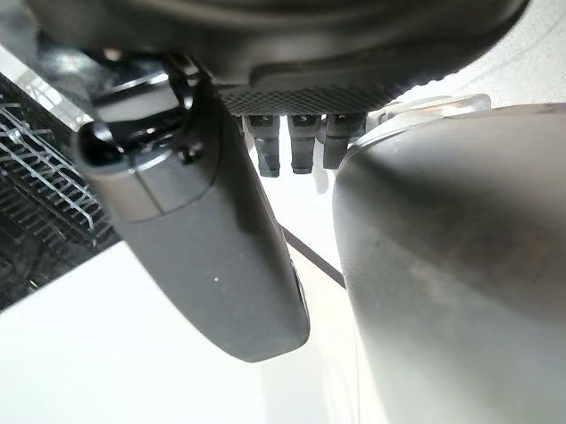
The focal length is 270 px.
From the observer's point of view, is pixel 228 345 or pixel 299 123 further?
pixel 299 123

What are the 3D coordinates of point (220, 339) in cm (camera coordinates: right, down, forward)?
(-1.7, 3.5, 7.3)

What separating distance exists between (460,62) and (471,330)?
0.164ft

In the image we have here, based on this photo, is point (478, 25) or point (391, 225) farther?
point (391, 225)

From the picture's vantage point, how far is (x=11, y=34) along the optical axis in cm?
3.6

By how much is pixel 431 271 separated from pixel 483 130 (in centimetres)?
4.8

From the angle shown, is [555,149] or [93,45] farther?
[555,149]

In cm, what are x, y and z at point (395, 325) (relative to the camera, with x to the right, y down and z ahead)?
(3.1, 3.1, 7.4)

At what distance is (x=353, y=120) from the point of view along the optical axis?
0.121 metres

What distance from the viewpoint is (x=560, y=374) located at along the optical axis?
0.036 meters

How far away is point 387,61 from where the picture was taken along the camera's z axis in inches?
1.95

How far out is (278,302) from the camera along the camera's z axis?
73 millimetres

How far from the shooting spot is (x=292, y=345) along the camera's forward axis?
85 mm

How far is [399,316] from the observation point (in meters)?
0.073

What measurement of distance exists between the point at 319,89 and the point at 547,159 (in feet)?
0.175

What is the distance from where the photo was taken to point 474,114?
99 millimetres

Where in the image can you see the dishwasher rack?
(42,176)

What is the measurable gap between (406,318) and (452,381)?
0.017 metres
